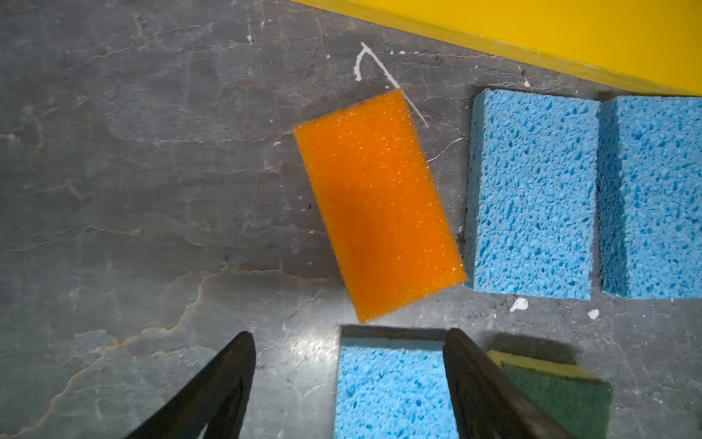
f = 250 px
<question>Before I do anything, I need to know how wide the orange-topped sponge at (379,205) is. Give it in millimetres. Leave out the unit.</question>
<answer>66</answer>
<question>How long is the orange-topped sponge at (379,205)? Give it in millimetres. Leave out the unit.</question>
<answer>111</answer>
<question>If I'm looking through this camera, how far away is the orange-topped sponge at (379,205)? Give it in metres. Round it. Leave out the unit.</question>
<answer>0.14</answer>
